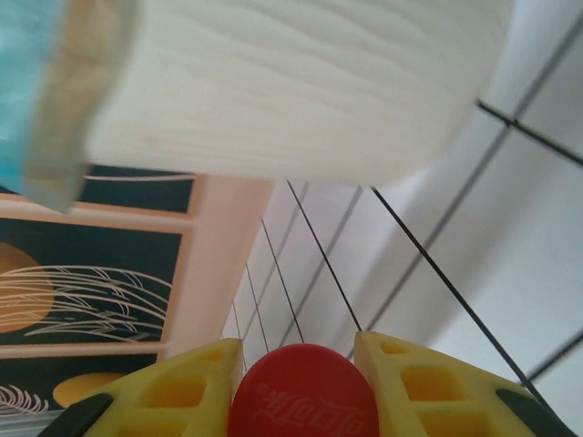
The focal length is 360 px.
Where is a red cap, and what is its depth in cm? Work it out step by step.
Pixel: (302, 391)
Endpoints: (238, 390), (371, 390)
Size in pixels = 371 − 238 = 133 px
Real size ≈ 2.6 cm
Depth = focal length × real size / size in pixels = 360 × 2.6 / 133 = 7.0 cm
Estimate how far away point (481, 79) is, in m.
0.218
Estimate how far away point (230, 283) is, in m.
0.707
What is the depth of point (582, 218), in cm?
16.8
